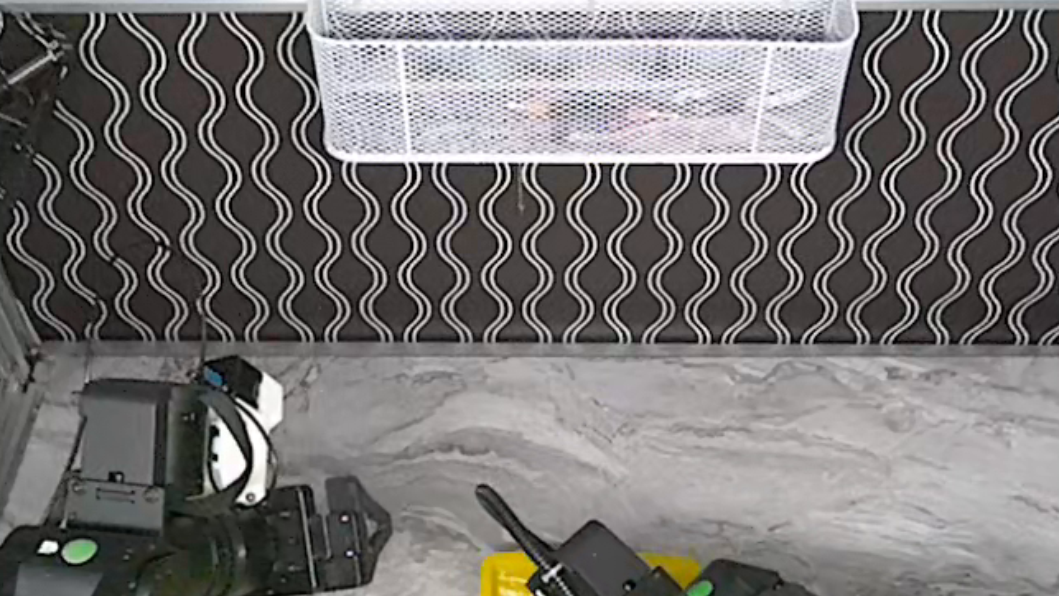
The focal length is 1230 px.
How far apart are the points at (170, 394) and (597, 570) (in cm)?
26.6
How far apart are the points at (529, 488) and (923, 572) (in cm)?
35.5
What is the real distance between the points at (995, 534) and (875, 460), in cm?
12.6
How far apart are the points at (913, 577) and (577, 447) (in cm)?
32.5
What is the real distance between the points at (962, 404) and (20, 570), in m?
0.91
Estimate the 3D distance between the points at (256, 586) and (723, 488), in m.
0.53
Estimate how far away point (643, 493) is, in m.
1.13
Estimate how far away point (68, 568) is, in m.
0.56
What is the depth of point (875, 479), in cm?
113.3
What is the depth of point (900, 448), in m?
1.15
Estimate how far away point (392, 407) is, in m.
1.19
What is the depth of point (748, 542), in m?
1.08
